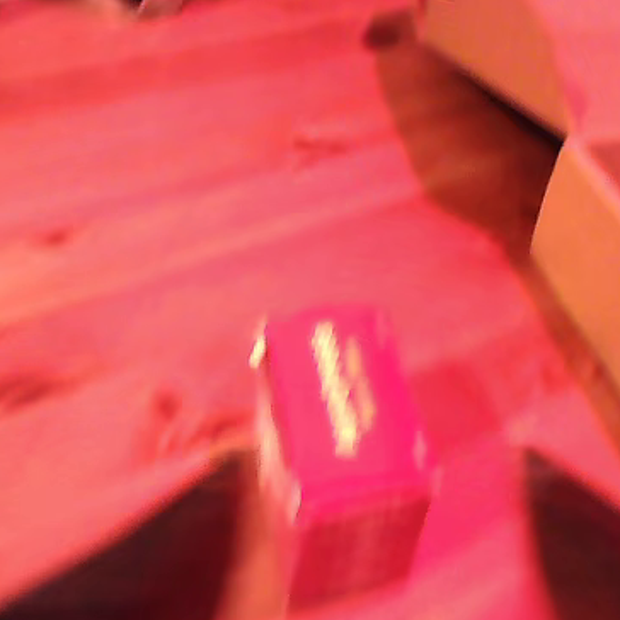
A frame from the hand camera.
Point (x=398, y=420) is 0.068m above the table.
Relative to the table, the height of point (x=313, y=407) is 0.068m.
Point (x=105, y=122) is 0.000m above the table.
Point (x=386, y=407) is 0.068m above the table.
